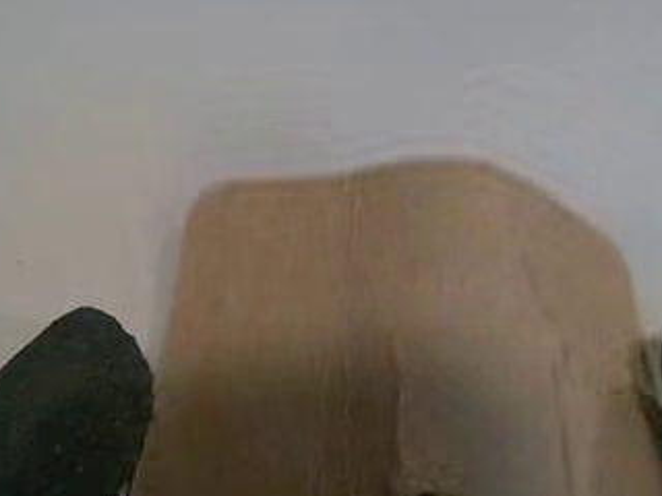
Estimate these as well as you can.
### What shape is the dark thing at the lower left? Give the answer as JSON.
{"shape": "rounded, tapering tip"}

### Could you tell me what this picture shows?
A blurry close-up shows a flat-looking brown object, possibly cardboard or wood, against a pale grey background, with a dark rounded shape at the lower left and a bit of something dark at the right edge.

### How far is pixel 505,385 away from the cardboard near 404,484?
They're about 16 millimetres apart.

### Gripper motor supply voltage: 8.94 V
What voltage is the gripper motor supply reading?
The gripper motor supply is reading 8.94 V.

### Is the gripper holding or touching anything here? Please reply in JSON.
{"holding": "unclear", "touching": "unclear", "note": "a brown object is between the dark finger-like shapes at the edges, but contact can't be confirmed"}

